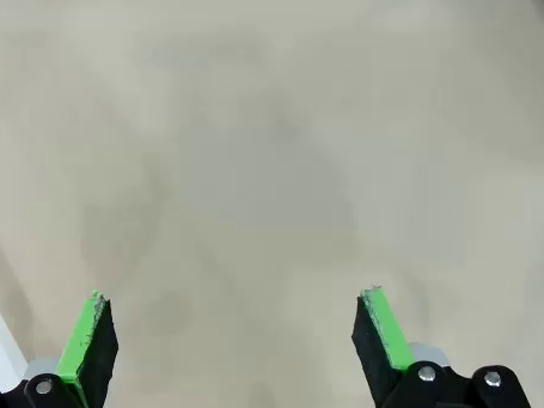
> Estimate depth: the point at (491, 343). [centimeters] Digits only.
23.7
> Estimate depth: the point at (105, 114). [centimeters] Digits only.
25.4
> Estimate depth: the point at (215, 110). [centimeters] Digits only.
25.2
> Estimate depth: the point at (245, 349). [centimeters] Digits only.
24.1
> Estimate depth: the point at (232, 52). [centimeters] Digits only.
25.4
